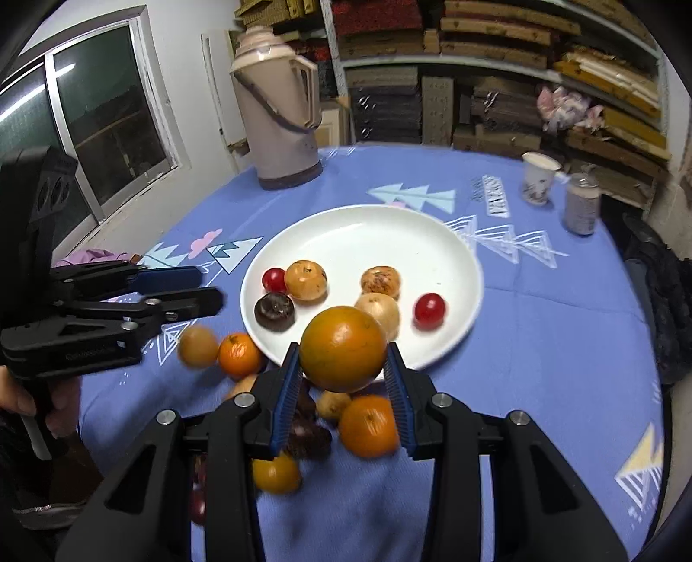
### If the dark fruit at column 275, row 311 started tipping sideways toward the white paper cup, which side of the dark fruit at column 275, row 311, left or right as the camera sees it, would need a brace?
right

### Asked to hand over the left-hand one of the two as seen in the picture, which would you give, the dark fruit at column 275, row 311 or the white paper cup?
the dark fruit

